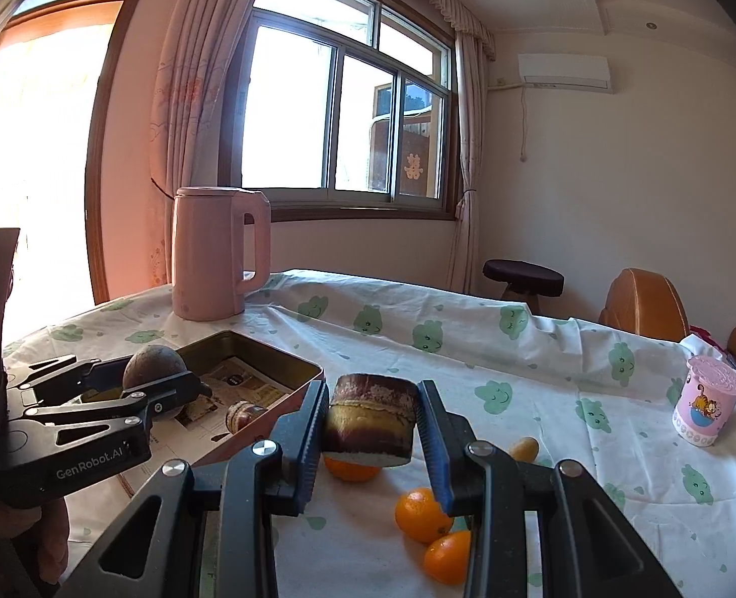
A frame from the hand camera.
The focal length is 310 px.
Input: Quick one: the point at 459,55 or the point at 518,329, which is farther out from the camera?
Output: The point at 459,55
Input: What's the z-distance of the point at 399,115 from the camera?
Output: 5.7 ft
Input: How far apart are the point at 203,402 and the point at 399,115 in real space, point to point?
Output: 6.5 ft
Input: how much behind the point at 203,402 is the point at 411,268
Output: 5.9 ft
